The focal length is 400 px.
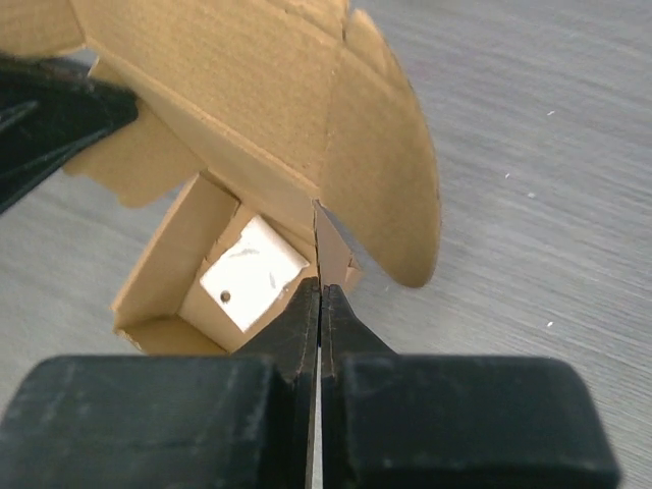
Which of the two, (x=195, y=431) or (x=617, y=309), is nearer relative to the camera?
(x=195, y=431)

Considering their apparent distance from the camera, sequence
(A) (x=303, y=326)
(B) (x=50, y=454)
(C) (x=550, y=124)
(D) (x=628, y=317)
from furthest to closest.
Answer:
(C) (x=550, y=124)
(D) (x=628, y=317)
(A) (x=303, y=326)
(B) (x=50, y=454)

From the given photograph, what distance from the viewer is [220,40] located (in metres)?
0.098

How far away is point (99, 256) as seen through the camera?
30.7 cm

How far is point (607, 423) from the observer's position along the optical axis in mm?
258

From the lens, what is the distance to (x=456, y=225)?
285 millimetres

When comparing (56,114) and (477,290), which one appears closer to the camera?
(56,114)

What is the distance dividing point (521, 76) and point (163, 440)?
13.39 inches

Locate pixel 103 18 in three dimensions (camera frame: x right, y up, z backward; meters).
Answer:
(-0.071, 0.071, -0.125)

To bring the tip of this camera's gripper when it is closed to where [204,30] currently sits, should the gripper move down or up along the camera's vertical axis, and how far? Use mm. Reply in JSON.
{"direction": "up", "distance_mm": 72}

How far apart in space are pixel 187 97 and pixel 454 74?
241 mm

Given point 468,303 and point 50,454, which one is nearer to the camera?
point 50,454

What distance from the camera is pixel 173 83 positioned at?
4.89 inches

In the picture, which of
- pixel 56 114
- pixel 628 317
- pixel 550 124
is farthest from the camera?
pixel 550 124

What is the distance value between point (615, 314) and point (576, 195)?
86 millimetres

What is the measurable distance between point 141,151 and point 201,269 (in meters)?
0.124

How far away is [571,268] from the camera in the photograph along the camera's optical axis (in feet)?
0.899

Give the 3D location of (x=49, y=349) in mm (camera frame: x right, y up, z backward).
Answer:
(-211, -80, -300)

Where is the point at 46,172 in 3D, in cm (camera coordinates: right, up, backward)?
(-10.6, 2.7, -14.9)

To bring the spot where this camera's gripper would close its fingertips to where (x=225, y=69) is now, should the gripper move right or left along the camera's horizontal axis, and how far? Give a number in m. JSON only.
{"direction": "left", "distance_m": 0.024}

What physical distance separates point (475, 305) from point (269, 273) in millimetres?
145

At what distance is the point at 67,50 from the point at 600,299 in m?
0.324

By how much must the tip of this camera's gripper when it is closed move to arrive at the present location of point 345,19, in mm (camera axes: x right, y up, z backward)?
(6, 63, 70)

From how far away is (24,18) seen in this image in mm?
125

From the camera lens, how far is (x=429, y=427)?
31 mm

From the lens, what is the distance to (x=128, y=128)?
17.0 cm

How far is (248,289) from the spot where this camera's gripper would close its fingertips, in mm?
140
